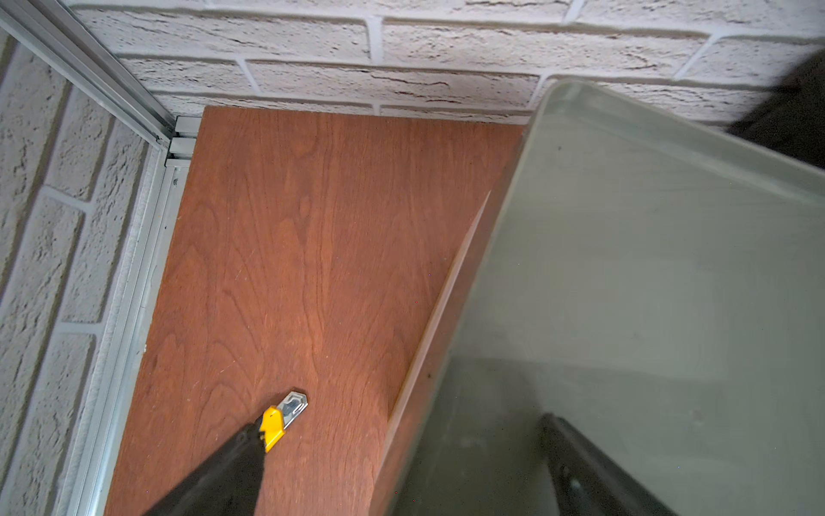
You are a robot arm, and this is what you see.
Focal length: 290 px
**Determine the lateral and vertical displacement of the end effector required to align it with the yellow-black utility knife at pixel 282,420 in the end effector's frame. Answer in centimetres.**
Left by 12.1 cm / down by 16.7 cm.

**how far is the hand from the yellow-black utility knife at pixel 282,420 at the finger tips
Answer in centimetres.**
24.3 cm.

